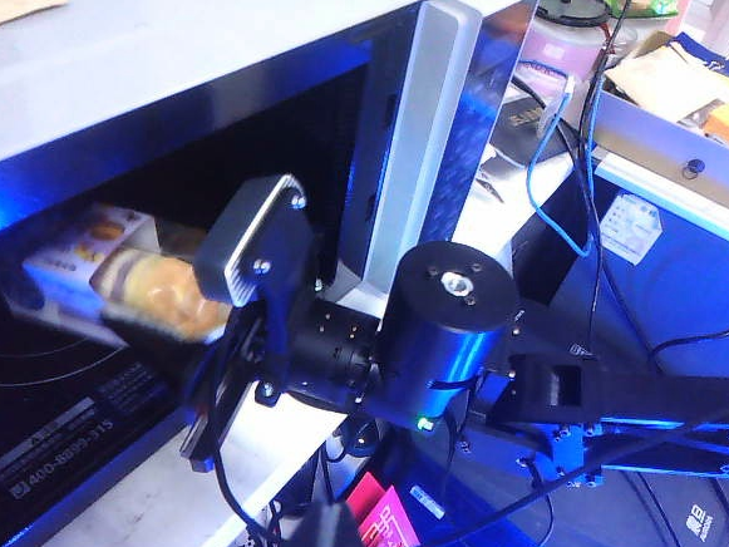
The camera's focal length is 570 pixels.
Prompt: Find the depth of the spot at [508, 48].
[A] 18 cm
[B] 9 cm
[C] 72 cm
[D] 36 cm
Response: [D] 36 cm

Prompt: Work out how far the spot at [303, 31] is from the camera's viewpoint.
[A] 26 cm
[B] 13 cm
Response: [A] 26 cm

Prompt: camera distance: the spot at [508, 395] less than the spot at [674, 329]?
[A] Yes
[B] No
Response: [A] Yes

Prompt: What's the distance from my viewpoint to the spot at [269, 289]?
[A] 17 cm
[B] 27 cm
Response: [B] 27 cm

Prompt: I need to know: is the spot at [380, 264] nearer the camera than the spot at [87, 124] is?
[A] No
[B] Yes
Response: [A] No

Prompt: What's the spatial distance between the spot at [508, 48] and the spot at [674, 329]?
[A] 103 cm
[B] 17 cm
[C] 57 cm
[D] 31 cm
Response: [C] 57 cm

